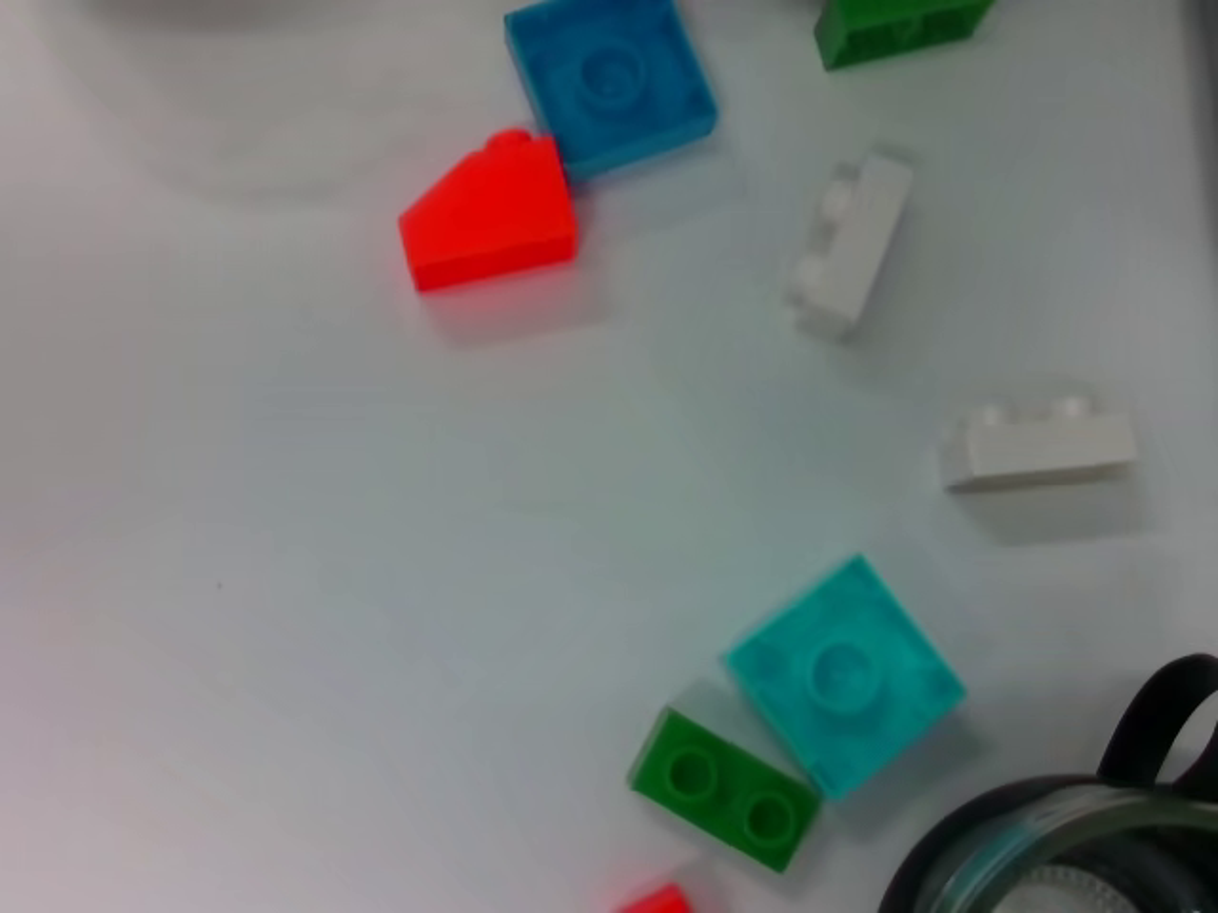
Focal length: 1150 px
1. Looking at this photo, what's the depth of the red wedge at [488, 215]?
about 21.9 cm
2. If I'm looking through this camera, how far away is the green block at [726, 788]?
about 20.7 cm
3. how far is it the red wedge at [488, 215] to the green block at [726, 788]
about 11.5 cm
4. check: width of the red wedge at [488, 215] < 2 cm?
no
